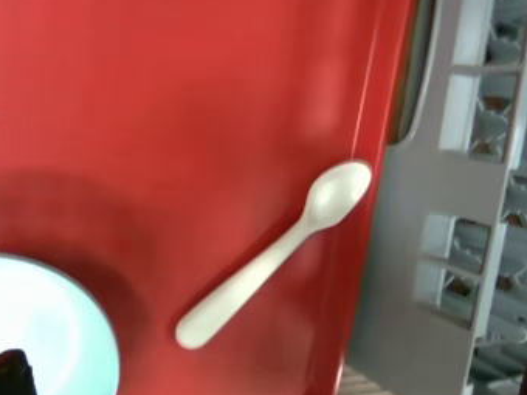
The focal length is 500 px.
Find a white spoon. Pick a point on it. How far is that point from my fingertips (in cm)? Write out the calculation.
Where the fingertips would meet: at (276, 375), depth ≈ 9.5 cm
White spoon: at (340, 186), depth ≈ 32.1 cm
Forward = object depth - fingertip depth = 32.1 - 9.5 = 22.6 cm
Right of the fingertips ≈ 3.8 cm
Down from the fingertips ≈ -4.1 cm
Straight-line distance = √(forward² + right² + down²) = √(22.6² + 3.8² + (-4.1)²) = 23.3 cm
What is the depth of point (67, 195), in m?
0.254
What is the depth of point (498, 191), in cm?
26.6
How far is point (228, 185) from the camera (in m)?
0.295
